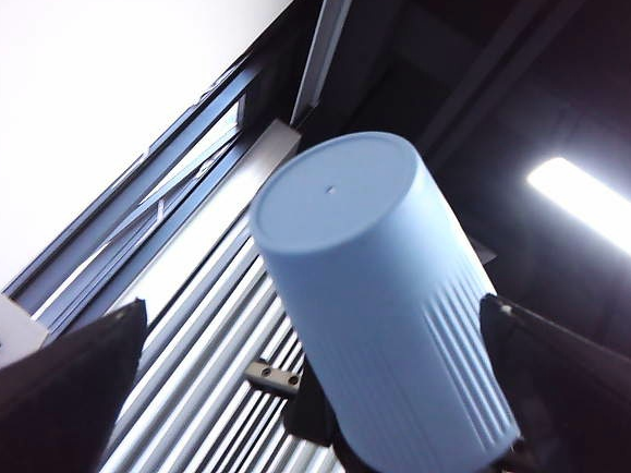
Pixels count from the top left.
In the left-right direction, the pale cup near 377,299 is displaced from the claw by 2.1cm right.
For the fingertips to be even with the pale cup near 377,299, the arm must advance 3.1cm.
